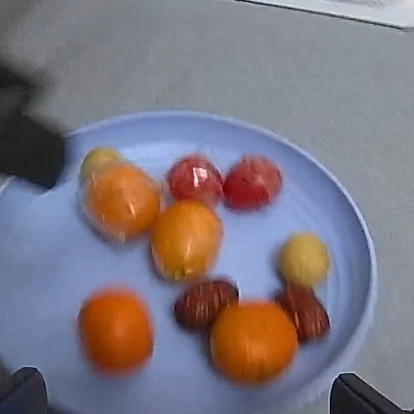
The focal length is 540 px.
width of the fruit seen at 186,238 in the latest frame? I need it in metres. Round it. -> 0.04
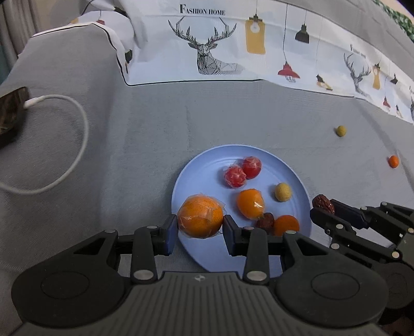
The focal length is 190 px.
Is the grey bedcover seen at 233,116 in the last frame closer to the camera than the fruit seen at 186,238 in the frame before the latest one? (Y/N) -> N
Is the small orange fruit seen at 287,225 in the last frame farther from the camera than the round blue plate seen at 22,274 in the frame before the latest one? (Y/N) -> N
